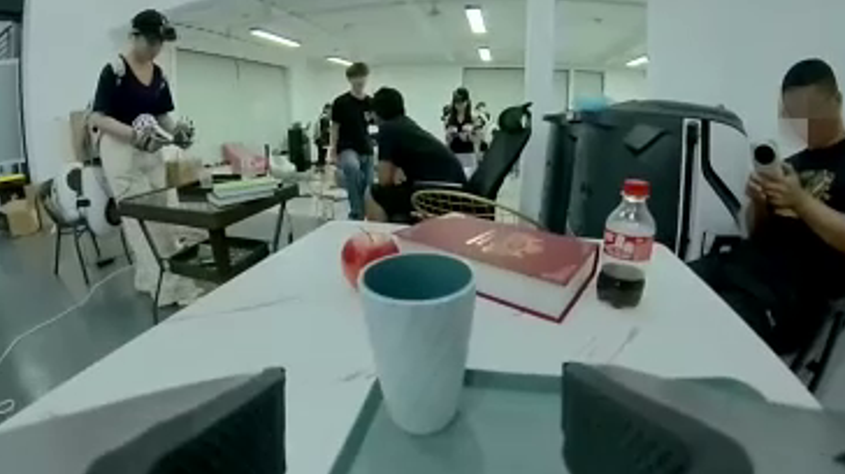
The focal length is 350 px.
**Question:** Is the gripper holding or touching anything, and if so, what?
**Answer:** The gripper's jaws are open on either side of the cup and don't appear to be holding anything.

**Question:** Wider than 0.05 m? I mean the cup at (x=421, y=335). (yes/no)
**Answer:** yes

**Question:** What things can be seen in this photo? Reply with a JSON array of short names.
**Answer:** ["light blue-grey cup", "grey-green tray", "red apple", "thick red book", "plastic bottle with red cap and dark drink", "white table", "office chair", "dark side table with books", "people", "ceiling lights", "gripper jaws"]

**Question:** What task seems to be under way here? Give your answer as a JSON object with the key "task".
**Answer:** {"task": "picking up the cup from the tray or placing it there"}

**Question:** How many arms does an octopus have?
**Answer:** Eight arms

